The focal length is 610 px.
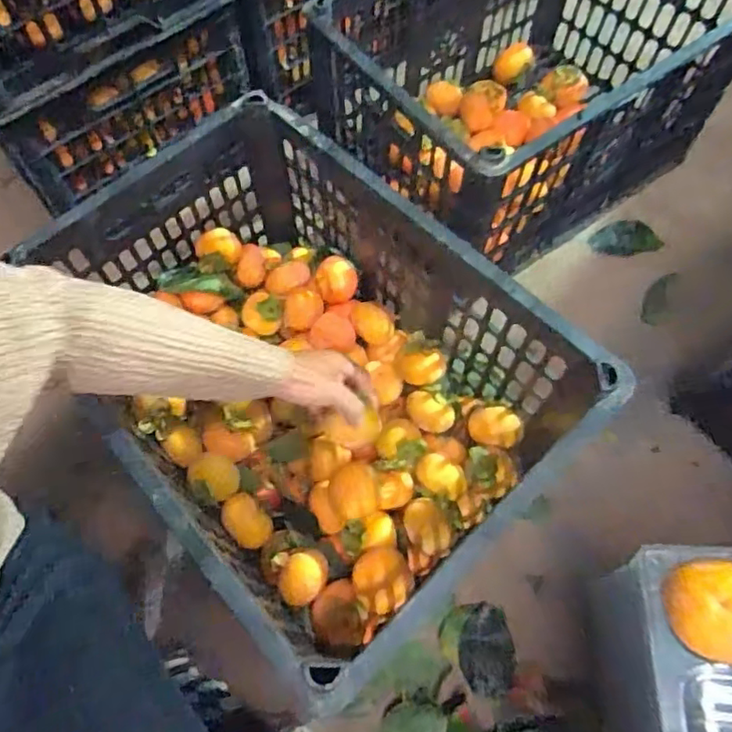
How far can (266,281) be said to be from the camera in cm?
76.4

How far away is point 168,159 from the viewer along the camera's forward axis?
62.8cm

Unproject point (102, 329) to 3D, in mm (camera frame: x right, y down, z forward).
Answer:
(-188, -27, 420)

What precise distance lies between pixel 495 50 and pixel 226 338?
81.3cm

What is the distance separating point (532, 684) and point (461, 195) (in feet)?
1.77

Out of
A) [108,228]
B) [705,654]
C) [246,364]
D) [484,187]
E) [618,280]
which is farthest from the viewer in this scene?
[618,280]

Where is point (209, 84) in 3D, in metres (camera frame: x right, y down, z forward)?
(-0.226, -0.405, 0.821)

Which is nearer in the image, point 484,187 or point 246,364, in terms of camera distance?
point 246,364

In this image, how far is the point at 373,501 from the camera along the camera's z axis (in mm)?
616

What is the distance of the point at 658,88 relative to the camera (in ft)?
2.45

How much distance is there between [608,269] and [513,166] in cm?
34.9

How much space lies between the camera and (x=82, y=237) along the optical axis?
61.1 cm

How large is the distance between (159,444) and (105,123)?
16.72 inches

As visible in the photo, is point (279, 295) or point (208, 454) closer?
point (208, 454)

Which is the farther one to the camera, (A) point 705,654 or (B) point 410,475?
(B) point 410,475

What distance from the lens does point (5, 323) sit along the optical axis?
304 mm

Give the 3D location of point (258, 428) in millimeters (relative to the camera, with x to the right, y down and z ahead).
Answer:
(-125, 70, 701)

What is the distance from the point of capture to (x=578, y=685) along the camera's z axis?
677 millimetres

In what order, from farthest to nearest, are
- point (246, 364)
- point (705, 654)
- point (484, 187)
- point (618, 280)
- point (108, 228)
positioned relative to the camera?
point (618, 280), point (484, 187), point (108, 228), point (246, 364), point (705, 654)

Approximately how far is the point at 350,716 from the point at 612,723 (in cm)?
25.6

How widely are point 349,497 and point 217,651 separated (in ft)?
0.77

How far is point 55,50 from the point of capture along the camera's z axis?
63.0 centimetres

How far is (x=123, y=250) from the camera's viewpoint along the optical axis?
0.66 meters
